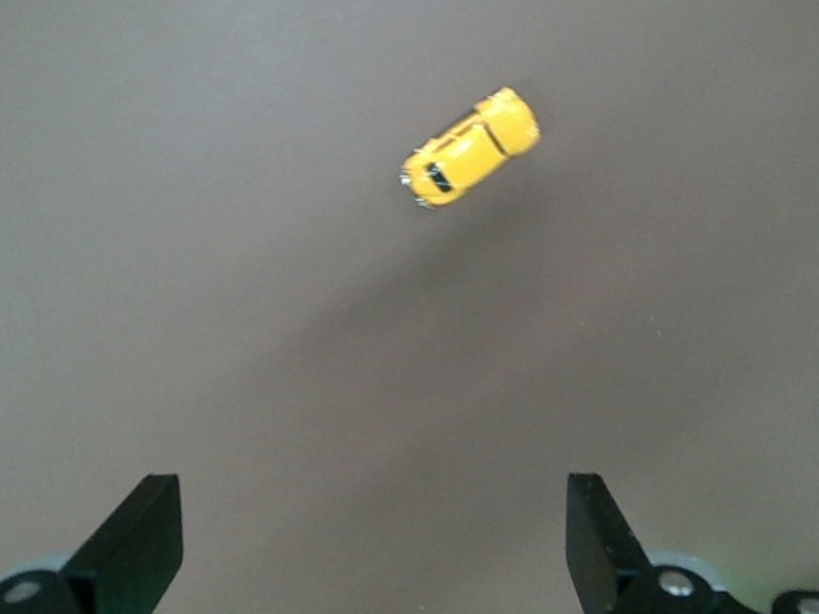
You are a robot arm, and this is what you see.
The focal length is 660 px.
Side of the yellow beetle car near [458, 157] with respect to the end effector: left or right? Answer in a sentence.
From the hand's current position, the yellow beetle car near [458, 157] is to the right.
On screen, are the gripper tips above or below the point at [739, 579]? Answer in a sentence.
The gripper tips appear above the point at [739, 579] in the frame.
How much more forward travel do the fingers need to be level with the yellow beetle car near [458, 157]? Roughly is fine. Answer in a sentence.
The approach depth from the fingertips to the yellow beetle car near [458, 157] is about 0.32m.
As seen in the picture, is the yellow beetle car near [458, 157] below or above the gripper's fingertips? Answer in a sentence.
In the picture, the yellow beetle car near [458, 157] is above the gripper's fingertips.
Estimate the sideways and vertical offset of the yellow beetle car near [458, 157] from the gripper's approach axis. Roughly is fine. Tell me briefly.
It's 0.04m to the right and 0.09m up.
